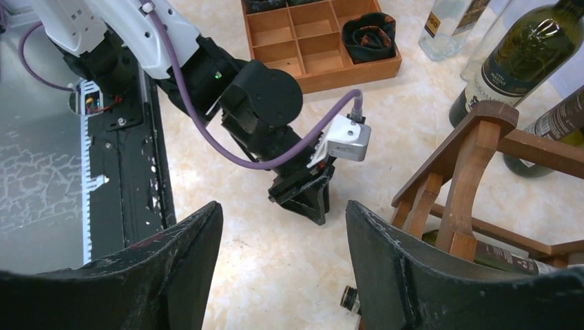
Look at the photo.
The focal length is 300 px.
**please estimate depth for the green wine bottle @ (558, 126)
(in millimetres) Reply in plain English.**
Somewhere near 375mm.

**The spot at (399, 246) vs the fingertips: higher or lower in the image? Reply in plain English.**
In the image, the spot at (399, 246) appears lower than the fingertips.

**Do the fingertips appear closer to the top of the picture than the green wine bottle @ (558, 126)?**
No.

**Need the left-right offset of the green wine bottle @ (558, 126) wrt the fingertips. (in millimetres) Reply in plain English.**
Approximately 344mm right.

